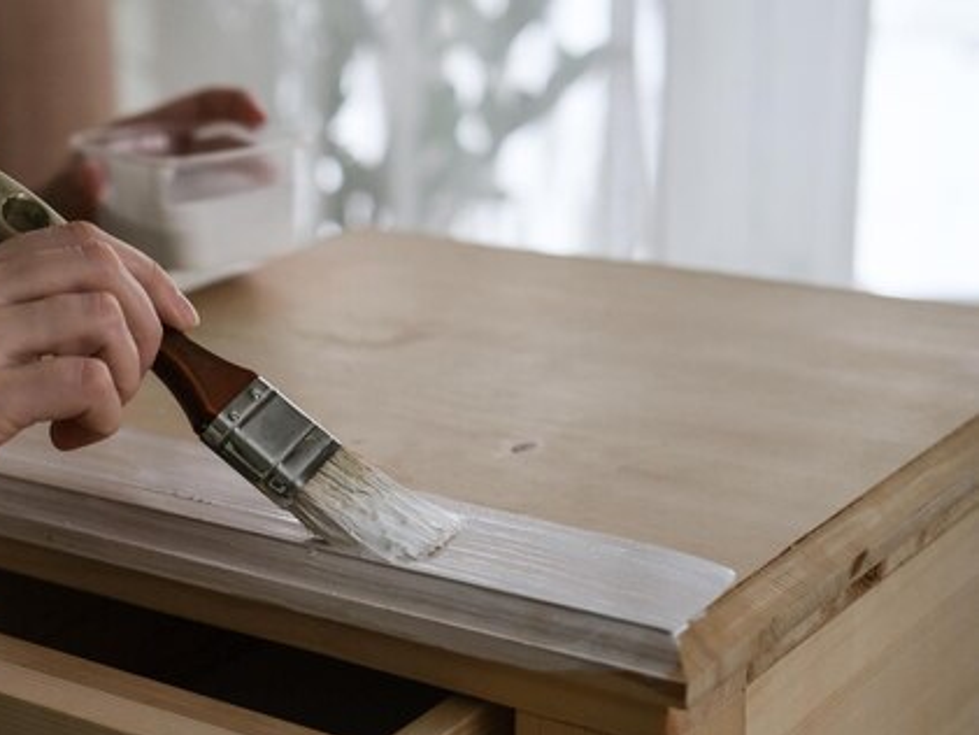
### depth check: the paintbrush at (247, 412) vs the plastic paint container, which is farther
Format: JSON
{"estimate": "plastic paint container"}

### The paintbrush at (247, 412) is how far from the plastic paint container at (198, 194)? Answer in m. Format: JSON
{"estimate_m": 0.37}

